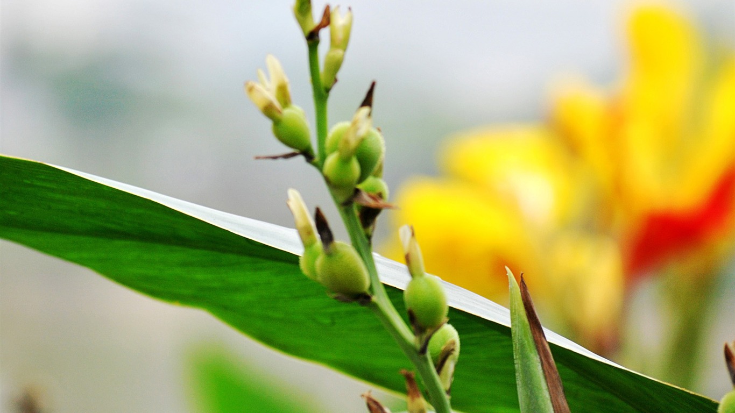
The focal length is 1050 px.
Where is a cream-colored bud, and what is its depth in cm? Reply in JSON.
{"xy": [301, 218], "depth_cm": 25.0}
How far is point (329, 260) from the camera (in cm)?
24.5
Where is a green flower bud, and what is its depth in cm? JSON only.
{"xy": [445, 353], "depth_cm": 26.9}
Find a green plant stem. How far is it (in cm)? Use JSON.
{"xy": [366, 254], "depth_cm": 25.5}
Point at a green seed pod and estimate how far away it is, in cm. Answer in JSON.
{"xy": [343, 270], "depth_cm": 24.4}
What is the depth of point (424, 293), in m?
0.252
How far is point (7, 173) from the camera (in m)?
0.306
